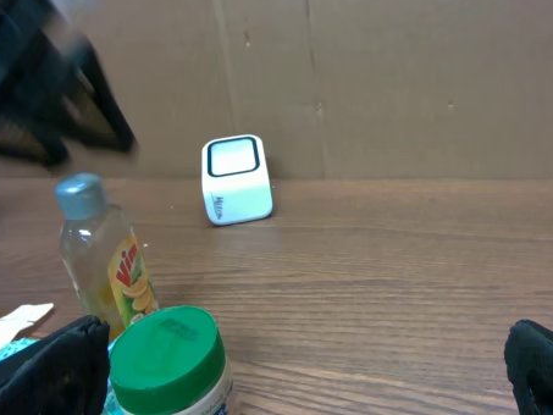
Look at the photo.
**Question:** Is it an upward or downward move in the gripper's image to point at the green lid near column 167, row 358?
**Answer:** down

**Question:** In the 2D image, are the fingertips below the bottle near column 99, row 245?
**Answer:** yes

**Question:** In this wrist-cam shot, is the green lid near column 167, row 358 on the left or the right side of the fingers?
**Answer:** left

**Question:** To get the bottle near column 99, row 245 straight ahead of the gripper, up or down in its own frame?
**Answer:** down

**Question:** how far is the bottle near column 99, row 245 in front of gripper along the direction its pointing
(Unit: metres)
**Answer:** 0.172

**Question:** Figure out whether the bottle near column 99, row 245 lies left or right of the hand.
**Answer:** left

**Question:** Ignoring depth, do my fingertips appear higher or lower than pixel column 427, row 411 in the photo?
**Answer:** higher

